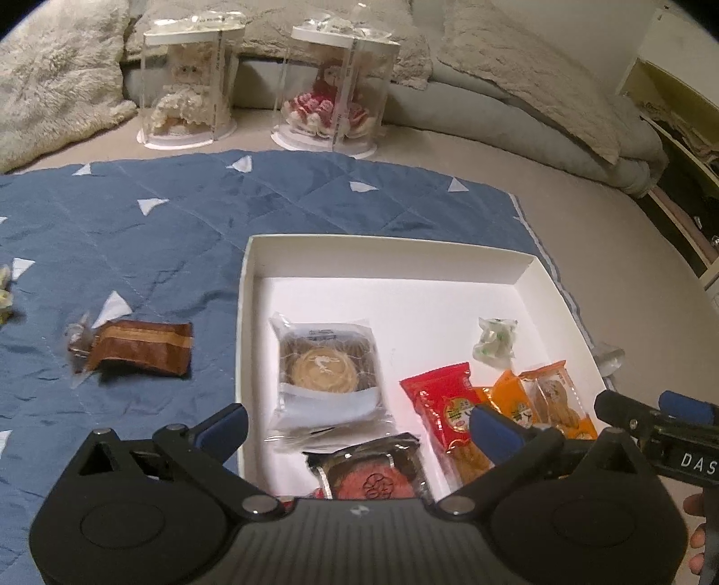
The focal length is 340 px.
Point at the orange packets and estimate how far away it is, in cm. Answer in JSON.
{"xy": [539, 396], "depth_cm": 26.0}
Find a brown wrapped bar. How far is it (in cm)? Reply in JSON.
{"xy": [139, 347], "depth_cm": 22.4}
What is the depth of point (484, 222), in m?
0.456
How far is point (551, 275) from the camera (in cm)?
43.6
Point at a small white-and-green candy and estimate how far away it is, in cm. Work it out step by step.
Location: (494, 342)
Edge pixels: (491, 367), (497, 318)
Apparent span = √((497 - 491)² + (367 - 318)²) = 49 px
Physical span ≈ 4.8 cm
Distance from the camera = focal length × physical span / apparent span = 340 × 4.8 / 49 = 33.3 cm
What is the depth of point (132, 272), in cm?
27.4
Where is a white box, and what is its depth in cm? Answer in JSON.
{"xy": [545, 306], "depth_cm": 34.4}
